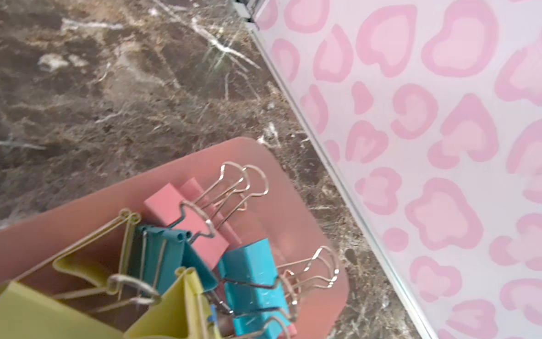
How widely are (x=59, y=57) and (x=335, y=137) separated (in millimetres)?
318

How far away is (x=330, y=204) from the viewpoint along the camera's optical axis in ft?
1.023

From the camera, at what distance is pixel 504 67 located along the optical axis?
30.1 centimetres

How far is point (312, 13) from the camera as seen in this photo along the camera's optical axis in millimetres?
420

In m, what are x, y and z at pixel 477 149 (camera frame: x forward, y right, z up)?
(0.329, 0.229, 0.020)

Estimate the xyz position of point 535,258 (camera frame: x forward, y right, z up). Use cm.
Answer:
(31.0, 29.0, -9.2)

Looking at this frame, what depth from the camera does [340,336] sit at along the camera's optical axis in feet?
0.778

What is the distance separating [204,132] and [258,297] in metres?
0.140

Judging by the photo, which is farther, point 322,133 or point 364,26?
point 322,133

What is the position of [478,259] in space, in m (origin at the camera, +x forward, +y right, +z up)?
(0.348, 0.251, -0.103)

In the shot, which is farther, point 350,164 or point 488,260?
point 350,164

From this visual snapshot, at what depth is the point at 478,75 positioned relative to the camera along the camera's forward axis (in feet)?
1.037

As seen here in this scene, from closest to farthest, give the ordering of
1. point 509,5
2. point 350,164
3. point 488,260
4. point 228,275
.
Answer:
1. point 228,275
2. point 509,5
3. point 488,260
4. point 350,164

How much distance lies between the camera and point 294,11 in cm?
43.5

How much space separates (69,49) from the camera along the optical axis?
0.740 feet

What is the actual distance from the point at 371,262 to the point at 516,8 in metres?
0.265

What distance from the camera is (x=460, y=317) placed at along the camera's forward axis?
372 mm

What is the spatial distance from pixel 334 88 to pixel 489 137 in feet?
0.635

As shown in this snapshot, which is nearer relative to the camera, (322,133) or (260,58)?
(260,58)

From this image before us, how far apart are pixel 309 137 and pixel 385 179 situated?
126 millimetres

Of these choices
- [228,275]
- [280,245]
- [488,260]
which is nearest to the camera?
[228,275]

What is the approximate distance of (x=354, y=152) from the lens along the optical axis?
0.423 meters

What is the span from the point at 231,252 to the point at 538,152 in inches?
12.61
